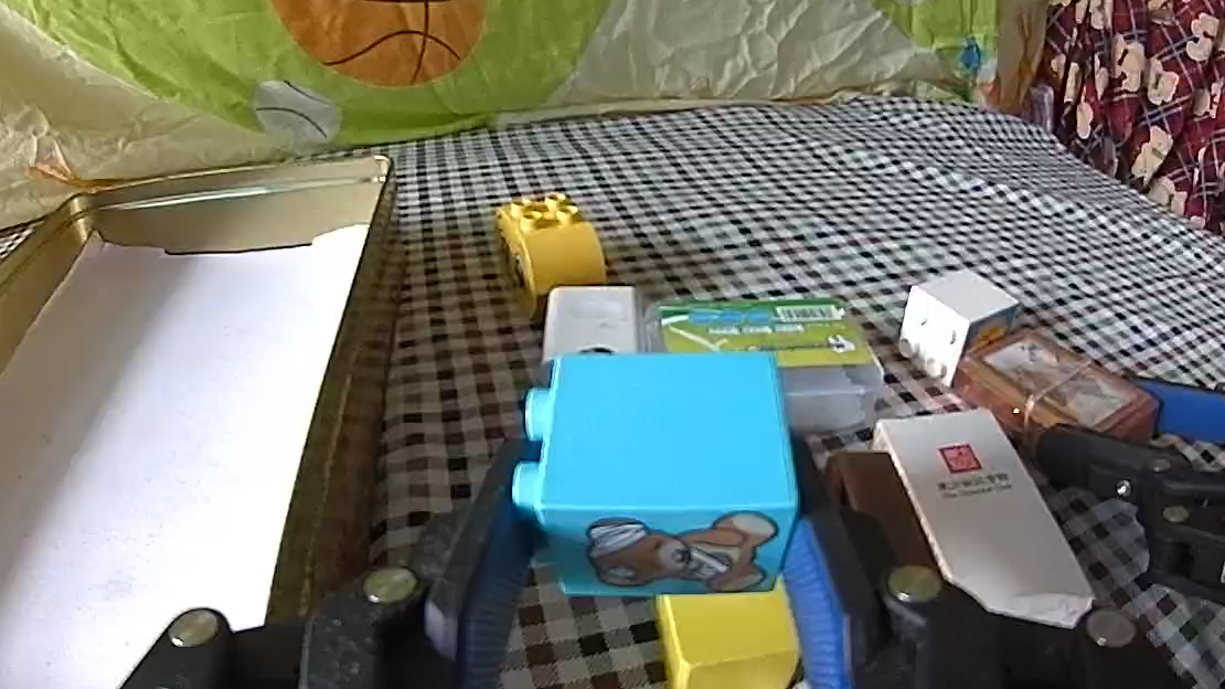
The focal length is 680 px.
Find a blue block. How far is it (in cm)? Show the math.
Location: (661, 485)
Edge pixels: (513, 476), (793, 473)
Apparent span = sqrt((793 - 513)^2 + (476 - 473)^2) = 280 px
True span ≈ 4.2 cm
Depth = focal length * true span / apparent span = 680 * 4.2 / 280 = 10.2 cm
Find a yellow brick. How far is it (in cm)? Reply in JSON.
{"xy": [728, 644], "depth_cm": 12.9}
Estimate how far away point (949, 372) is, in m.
0.243
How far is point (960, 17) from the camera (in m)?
0.614
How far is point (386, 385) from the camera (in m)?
0.233
